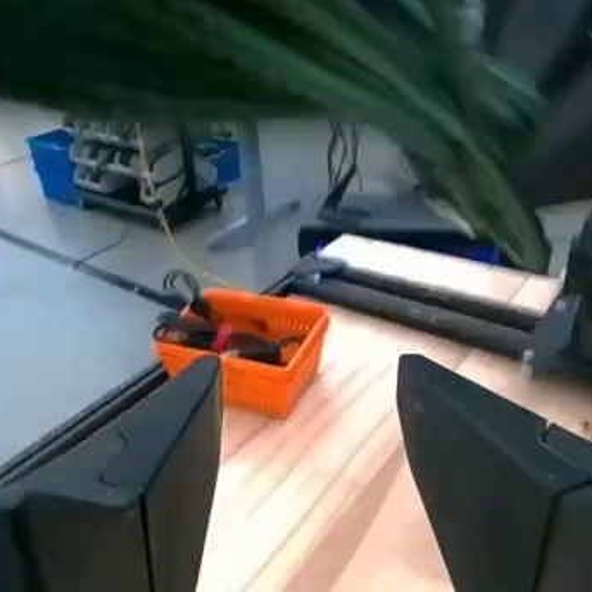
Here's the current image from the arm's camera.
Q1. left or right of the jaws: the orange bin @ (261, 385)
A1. The orange bin @ (261, 385)? left.

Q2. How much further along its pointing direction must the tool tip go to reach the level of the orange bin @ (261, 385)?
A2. That'd be 363 millimeters.

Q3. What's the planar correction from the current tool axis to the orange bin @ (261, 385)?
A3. It's 14 millimeters left and 210 millimeters down.

